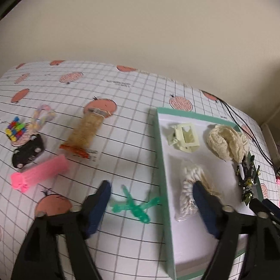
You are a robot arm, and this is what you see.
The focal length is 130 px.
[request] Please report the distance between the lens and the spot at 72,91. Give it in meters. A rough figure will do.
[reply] ~0.29 meters
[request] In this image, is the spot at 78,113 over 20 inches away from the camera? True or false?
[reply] false
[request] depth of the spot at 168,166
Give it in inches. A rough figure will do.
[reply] ~8 inches
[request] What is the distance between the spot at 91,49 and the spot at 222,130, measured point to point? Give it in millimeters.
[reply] ~481 millimeters
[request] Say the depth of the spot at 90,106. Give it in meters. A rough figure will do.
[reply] ~0.27 meters
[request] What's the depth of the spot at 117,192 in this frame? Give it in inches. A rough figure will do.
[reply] ~7 inches
